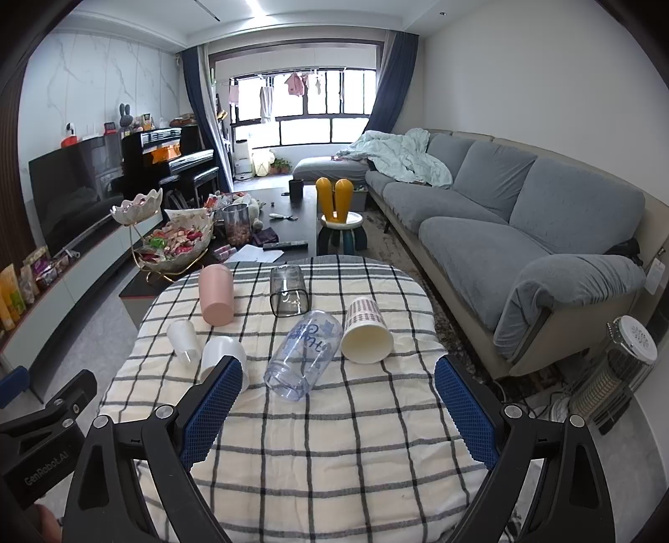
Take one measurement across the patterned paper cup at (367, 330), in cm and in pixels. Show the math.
Real size ≈ 6.6 cm
Opposite edges: (344, 326), (391, 335)
Size in the image = √((391 − 344)² + (335 − 326)²) = 48 px
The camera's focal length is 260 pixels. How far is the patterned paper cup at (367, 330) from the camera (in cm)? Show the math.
Distance = focal length × real size ÷ size in the image = 260 × 6.6 ÷ 48 = 35.8 cm
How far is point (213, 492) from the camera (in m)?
0.198
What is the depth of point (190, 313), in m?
0.454
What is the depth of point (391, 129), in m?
2.877
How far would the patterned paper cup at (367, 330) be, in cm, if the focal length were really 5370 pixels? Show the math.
Distance = focal length × real size ÷ size in the image = 5370 × 6.6 ÷ 48 = 738.4 cm
